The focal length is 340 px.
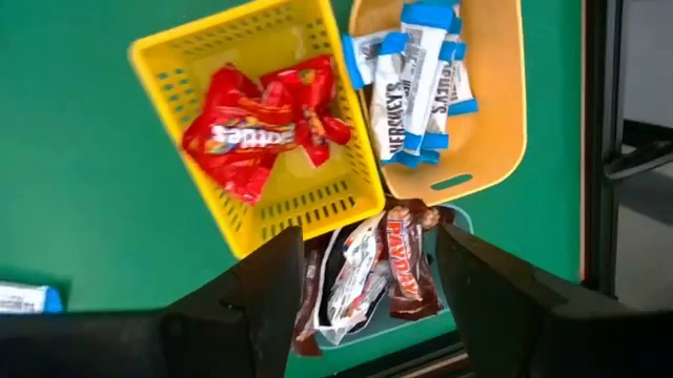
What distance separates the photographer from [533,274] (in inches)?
2.79

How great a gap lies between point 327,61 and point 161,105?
0.10 m

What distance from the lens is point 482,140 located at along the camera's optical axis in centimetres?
27.6

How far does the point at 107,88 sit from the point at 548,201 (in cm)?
39.6

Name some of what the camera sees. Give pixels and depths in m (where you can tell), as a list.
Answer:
- teal bin (459,218)
- smooth orange tray (500,116): 0.255 m
- yellow lattice-walled plastic basket (188,55): 0.219 m

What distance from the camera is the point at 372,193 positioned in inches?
9.78

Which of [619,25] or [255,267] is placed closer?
[255,267]

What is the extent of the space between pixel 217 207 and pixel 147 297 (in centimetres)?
15.0

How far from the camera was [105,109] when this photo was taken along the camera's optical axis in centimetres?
24.4

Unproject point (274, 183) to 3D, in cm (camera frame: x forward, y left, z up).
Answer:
(28.3, 5.0, 0.5)

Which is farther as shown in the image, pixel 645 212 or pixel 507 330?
pixel 645 212

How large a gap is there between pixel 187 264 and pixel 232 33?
0.648 ft

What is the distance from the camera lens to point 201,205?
0.927 ft

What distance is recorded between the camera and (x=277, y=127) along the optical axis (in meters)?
0.22

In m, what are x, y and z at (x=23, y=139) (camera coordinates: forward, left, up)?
(0.242, 0.223, 0.036)

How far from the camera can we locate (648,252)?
1.238 ft

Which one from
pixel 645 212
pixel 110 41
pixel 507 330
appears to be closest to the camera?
pixel 507 330

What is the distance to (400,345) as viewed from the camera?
381 mm
